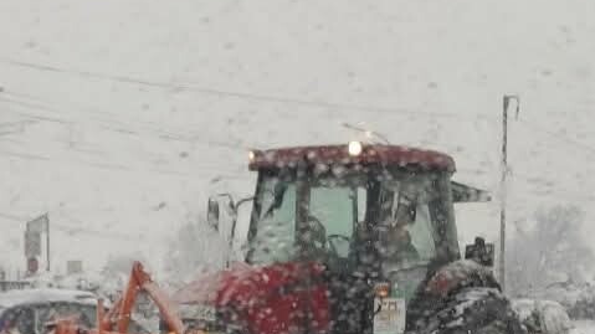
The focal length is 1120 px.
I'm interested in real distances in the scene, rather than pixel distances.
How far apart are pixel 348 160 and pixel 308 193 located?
0.40 meters

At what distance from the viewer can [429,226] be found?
8.90 meters

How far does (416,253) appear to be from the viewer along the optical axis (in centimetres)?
873

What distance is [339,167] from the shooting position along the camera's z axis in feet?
27.8

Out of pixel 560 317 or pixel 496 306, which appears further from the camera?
pixel 560 317

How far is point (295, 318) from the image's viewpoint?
7969mm

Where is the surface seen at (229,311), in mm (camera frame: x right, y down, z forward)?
(-475, 1005, 7754)

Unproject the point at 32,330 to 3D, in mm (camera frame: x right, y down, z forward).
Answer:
(-2636, 1639, 10939)

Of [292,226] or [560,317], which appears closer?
[292,226]

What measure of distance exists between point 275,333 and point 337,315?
0.57 m

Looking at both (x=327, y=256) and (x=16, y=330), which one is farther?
(x=16, y=330)

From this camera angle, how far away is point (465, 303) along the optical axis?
8.54 metres

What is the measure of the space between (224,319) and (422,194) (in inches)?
80.1

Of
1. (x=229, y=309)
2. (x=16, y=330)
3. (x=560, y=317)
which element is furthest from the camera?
(x=560, y=317)

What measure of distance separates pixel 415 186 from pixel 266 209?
117 centimetres

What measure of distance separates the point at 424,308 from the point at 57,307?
4.26 m

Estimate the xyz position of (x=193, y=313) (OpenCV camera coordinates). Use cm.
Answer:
(-74, 104, 789)

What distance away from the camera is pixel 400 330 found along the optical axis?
8381 mm

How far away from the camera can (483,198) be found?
31.7ft

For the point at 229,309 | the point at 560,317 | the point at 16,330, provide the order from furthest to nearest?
1. the point at 560,317
2. the point at 16,330
3. the point at 229,309

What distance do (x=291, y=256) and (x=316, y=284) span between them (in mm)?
400

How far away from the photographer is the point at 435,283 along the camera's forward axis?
28.6ft

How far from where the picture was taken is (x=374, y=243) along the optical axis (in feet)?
27.4
